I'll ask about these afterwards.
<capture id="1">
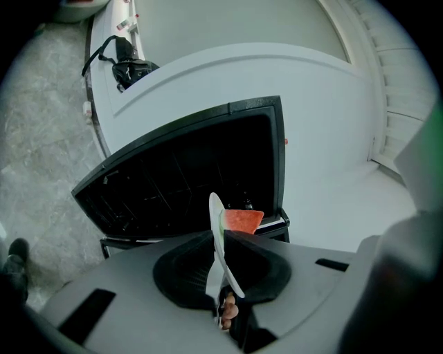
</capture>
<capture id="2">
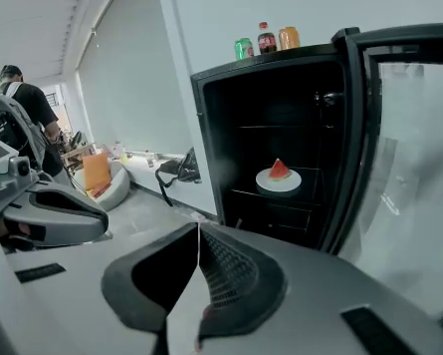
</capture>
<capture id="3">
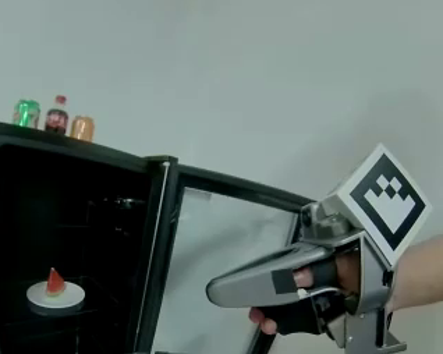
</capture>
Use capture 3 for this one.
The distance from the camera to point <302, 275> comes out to 158 mm.
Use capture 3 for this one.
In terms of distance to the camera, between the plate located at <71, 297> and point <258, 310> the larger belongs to the plate located at <71, 297>.
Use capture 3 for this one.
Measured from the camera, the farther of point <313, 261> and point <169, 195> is point <169, 195>.
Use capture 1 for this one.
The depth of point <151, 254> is 47 mm.
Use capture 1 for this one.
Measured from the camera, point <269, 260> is 50 mm away.
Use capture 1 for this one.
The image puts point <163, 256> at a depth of 48 mm.
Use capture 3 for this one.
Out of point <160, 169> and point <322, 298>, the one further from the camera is point <160, 169>.
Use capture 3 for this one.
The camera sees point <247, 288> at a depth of 161 mm.
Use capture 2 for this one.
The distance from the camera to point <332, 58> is 201 mm.
